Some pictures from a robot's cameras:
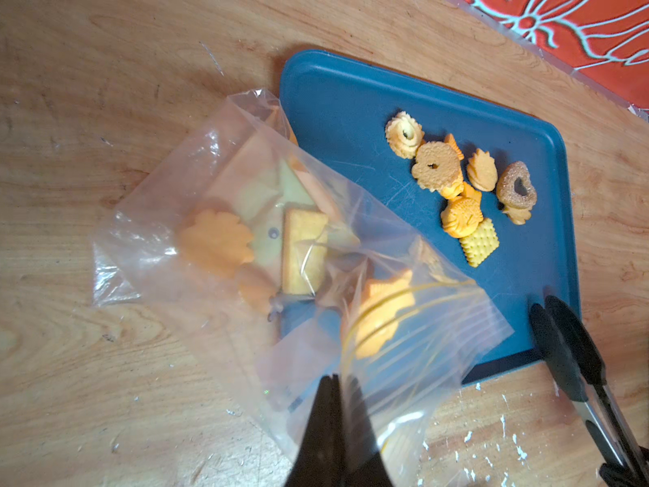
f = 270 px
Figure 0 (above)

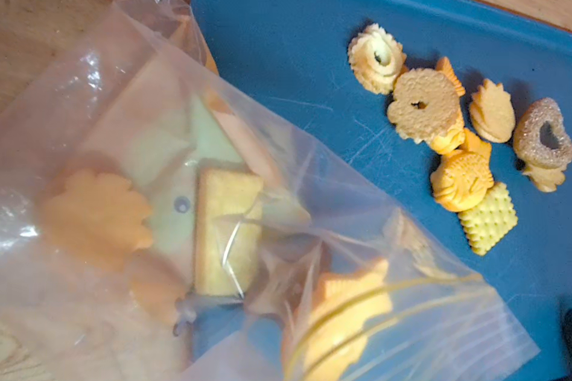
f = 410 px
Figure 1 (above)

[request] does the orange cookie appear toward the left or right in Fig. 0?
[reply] Right.
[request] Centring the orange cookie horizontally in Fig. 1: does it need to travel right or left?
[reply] Left.
